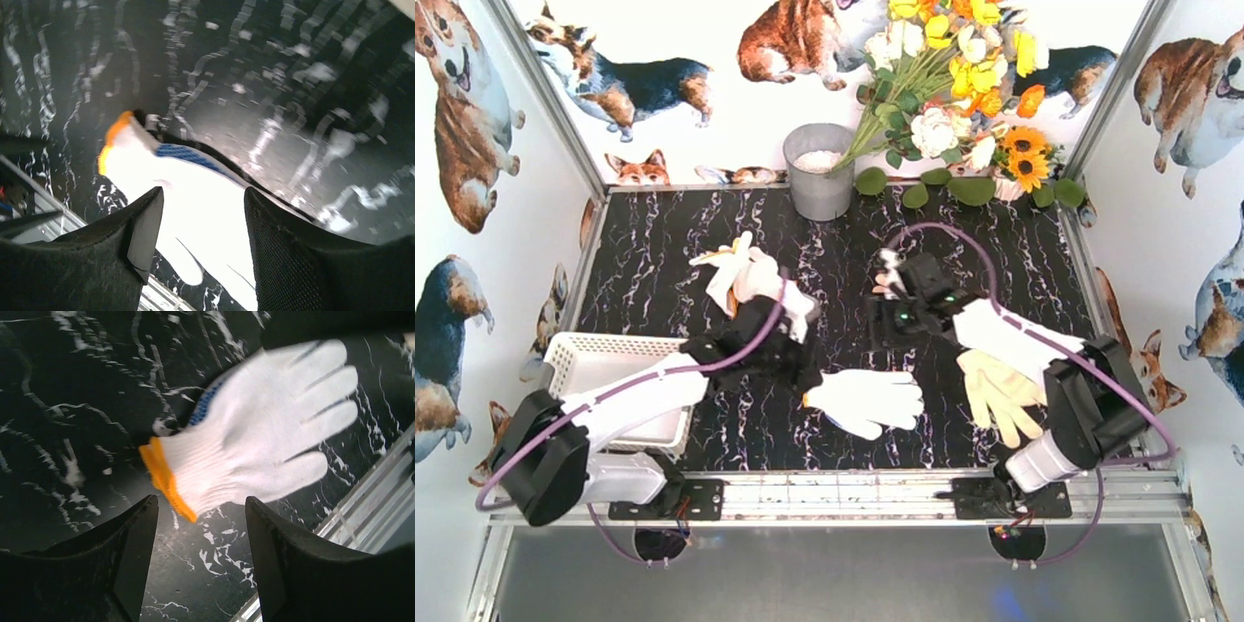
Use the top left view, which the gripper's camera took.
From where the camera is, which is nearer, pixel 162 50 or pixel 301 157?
pixel 301 157

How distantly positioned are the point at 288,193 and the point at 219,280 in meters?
0.123

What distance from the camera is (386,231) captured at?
173 millimetres

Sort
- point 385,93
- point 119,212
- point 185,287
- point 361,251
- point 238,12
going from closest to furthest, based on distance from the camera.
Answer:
point 361,251 < point 119,212 < point 385,93 < point 238,12 < point 185,287

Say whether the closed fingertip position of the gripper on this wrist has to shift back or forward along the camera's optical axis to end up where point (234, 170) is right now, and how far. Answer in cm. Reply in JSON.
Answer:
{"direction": "forward", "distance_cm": 6.4}

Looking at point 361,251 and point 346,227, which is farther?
point 346,227

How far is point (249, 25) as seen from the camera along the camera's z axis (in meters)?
0.170

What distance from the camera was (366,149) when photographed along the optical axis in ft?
0.533

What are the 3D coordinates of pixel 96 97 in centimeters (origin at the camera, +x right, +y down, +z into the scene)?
(-11.5, -6.3, 26.0)

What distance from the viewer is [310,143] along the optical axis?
0.582ft

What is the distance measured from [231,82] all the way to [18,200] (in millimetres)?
413

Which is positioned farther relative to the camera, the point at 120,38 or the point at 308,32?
the point at 120,38

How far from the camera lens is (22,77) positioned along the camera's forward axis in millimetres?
309

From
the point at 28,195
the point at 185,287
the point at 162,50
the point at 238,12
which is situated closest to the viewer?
the point at 238,12

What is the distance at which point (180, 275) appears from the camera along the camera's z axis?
0.272m

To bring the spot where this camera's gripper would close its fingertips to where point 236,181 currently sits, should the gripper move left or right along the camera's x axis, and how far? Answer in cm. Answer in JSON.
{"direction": "right", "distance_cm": 2.5}

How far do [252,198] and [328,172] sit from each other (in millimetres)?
86

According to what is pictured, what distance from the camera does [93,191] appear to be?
0.317 meters

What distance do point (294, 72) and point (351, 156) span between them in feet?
0.222

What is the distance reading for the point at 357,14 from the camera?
5.61 inches

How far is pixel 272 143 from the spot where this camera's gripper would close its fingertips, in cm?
7.2

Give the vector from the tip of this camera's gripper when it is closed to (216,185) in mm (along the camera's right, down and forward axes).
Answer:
(9, 3, 60)

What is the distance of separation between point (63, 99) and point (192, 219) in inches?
7.92

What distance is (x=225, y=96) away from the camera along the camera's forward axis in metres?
0.195

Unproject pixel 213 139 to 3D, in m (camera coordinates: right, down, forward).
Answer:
(0.005, -0.016, 0.213)

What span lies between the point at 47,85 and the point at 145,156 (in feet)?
0.551

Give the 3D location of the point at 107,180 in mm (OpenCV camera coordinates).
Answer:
(-117, 26, 297)
